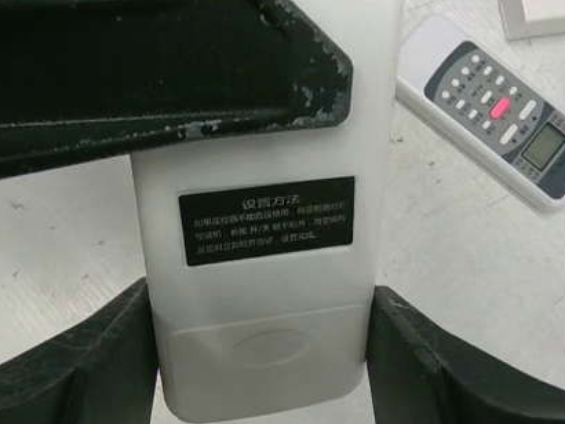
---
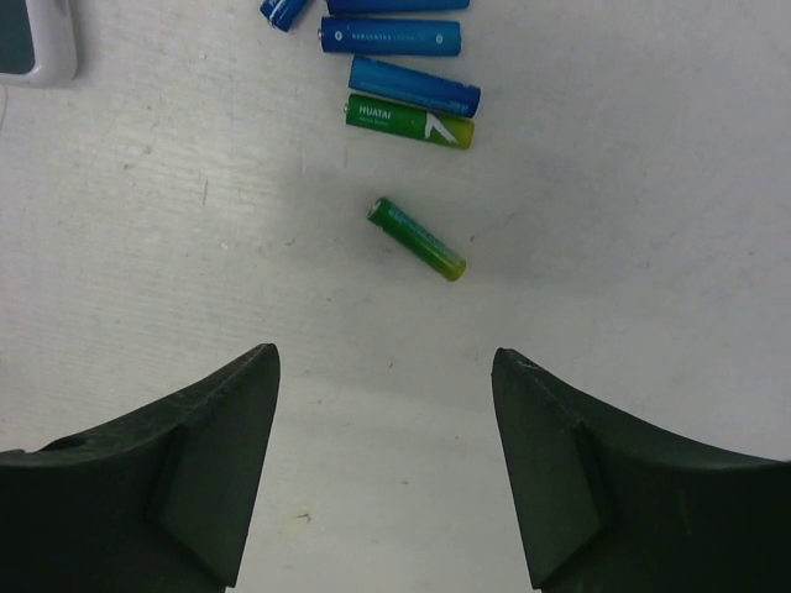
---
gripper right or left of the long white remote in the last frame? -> right
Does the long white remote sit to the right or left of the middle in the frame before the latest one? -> right
